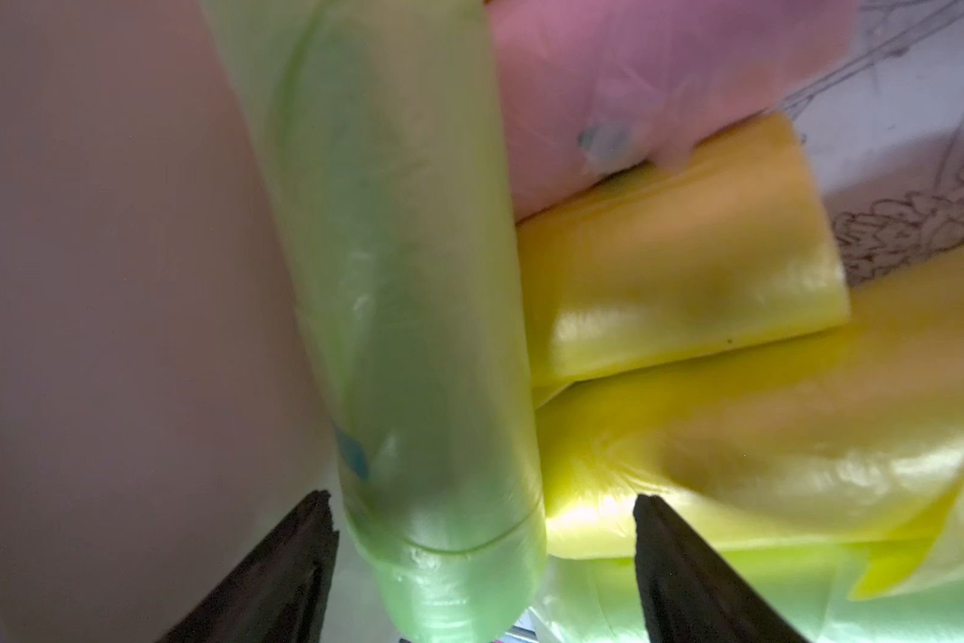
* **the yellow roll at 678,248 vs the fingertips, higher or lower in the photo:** Higher.
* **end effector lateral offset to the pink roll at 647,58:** Right: 3.1 cm.
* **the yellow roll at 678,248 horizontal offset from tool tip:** Right: 4.1 cm.
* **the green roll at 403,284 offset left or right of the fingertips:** Left: 1.5 cm.
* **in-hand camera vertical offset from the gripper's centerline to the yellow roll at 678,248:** Up: 5.6 cm.
